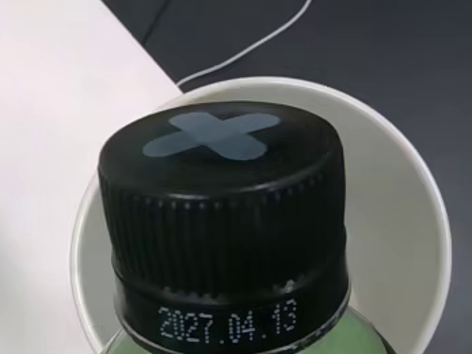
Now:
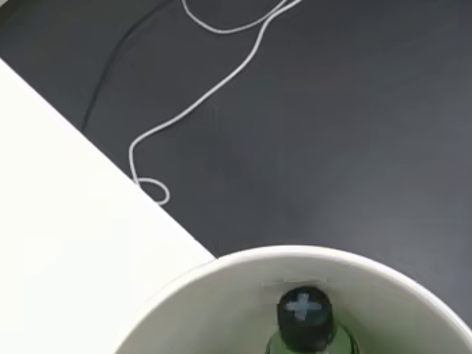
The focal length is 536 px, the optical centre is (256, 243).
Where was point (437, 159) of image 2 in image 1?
[467, 131]
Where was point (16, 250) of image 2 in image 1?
[61, 121]
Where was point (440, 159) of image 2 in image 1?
[470, 132]
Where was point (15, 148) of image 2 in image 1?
[70, 35]
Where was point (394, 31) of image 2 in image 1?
[443, 5]
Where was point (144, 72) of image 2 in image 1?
[196, 19]
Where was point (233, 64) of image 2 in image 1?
[282, 20]
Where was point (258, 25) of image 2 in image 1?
out of view
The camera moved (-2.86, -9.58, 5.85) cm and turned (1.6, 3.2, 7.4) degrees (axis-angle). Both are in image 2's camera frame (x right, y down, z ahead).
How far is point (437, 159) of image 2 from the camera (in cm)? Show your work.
Same point in image 1: (467, 131)
Lens distortion: small
With the camera's turn undone = (467, 131) rotated by (-1.6, -3.2, -7.4) degrees = (417, 125)
Shift in y = 125 - 159 = -34 px
Pixels from centre = 125 - 243 = -118 px
Depth = (focal length · move down - pixels from centre · move ahead) / shift = (536 · (-9.58) - (-118) · 5.85) / (-34) = (-5134.88 - (-690.3)) / (-34) = -4444.58 / (-34) = 130.7 cm
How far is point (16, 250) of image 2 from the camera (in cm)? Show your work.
Same point in image 1: (61, 121)
Lens distortion: small
With the camera's turn undone = (61, 121) rotated by (-1.6, -3.2, -7.4) degrees = (14, 162)
Shift in y = 162 - 250 = -88 px
Pixels from centre = 162 - 243 = -81 px
Depth = (focal length · move down - pixels from centre · move ahead) / shift = (536 · (-9.58) - (-81) · 5.85) / (-88) = (-5134.88 - (-473.85)) / (-88) = -4661.03 / (-88) = 53.0 cm
